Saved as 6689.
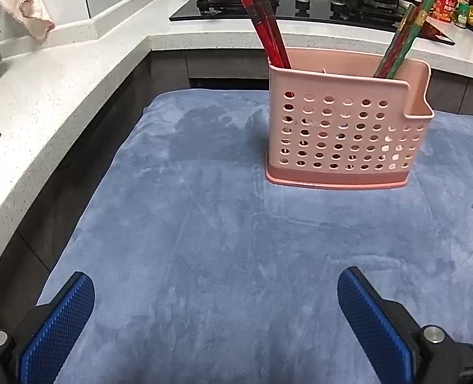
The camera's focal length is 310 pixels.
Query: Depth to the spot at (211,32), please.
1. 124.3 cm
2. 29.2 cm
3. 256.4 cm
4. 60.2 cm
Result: 4
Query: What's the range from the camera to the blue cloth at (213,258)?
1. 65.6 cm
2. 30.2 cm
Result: 2
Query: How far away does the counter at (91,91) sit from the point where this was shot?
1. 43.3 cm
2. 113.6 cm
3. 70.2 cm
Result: 1
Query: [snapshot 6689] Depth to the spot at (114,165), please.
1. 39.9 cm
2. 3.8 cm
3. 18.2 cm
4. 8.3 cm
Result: 1
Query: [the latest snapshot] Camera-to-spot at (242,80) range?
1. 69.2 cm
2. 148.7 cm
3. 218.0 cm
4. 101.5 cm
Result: 1
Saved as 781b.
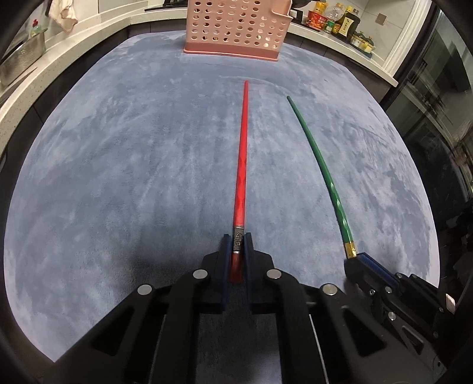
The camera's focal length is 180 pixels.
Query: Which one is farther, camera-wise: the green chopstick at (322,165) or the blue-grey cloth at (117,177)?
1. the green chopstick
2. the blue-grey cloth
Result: 1
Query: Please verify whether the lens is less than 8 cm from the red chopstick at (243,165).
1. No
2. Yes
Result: 1
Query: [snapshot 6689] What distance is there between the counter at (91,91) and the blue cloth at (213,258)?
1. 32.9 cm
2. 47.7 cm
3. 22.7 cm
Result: 1
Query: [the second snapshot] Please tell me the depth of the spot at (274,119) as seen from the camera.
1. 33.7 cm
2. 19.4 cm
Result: 2
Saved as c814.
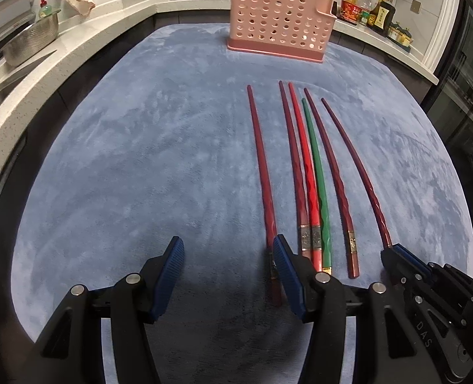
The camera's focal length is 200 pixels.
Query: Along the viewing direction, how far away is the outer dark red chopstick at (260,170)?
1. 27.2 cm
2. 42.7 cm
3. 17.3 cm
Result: 3
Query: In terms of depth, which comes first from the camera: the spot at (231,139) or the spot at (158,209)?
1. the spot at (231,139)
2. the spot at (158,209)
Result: 2
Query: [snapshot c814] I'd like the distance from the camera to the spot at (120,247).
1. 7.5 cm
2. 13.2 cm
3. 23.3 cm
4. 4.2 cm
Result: 2
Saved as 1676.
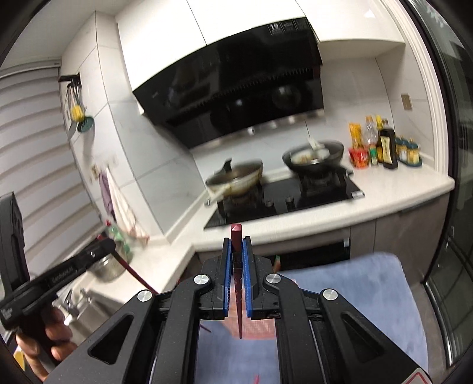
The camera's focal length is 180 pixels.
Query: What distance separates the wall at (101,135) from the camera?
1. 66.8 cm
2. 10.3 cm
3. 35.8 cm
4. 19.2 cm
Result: 1
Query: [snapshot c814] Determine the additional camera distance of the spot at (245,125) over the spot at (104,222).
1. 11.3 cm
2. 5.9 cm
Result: 2
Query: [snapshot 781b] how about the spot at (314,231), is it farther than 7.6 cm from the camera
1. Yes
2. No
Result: 1
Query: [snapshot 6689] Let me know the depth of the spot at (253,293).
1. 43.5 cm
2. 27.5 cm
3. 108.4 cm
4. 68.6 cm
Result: 2
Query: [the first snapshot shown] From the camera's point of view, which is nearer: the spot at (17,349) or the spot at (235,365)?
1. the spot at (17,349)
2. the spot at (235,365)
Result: 1
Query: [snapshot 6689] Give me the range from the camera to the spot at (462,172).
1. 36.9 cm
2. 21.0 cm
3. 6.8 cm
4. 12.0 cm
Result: 1
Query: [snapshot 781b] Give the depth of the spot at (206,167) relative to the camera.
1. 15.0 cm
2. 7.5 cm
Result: 1
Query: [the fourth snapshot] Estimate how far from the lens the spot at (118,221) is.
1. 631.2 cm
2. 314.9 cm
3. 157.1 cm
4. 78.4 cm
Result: 4
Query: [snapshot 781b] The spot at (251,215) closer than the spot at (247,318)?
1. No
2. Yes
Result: 1
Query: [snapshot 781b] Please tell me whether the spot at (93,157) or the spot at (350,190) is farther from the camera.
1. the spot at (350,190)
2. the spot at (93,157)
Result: 1
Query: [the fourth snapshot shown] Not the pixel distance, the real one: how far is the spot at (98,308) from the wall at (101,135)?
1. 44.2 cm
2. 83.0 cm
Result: 2
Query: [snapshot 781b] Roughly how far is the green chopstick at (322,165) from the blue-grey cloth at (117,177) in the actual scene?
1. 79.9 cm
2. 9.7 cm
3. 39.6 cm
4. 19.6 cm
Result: 4
